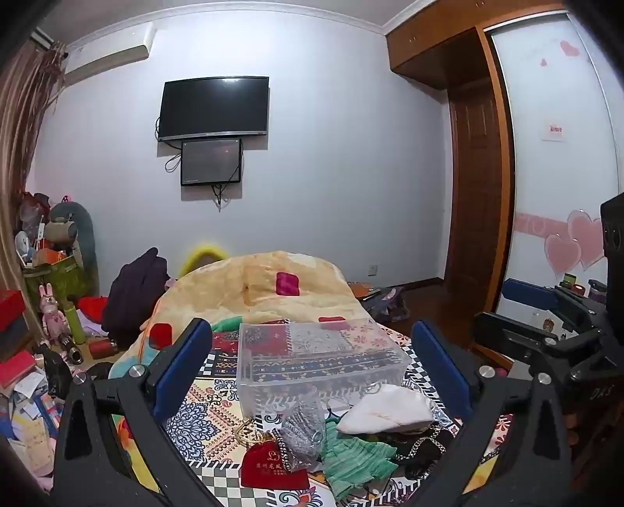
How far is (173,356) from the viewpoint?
0.08 metres

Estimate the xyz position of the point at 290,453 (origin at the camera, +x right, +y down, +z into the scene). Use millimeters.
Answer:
(-23, 217, 189)

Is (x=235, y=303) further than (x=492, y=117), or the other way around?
(x=492, y=117)

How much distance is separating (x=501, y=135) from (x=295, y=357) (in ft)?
4.59

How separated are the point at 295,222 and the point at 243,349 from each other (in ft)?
4.49

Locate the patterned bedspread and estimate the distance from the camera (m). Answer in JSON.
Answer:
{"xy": [218, 421], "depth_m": 0.257}

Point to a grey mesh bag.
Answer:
(302,429)

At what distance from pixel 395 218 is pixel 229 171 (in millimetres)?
1365

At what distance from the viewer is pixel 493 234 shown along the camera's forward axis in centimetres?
158.1

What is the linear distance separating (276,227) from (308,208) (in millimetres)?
259

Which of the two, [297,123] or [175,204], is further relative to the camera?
[297,123]

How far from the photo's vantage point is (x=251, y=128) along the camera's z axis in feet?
4.40

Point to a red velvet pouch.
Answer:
[272,466]

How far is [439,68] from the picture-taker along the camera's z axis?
1.36 meters

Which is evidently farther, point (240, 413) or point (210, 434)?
point (240, 413)

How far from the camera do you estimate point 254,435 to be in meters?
0.24

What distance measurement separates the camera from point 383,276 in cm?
202.9

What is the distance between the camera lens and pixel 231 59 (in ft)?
4.00

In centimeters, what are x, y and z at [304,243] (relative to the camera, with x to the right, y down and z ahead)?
(-5.8, -5.7, 172.6)

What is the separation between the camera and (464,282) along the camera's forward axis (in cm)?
193.2
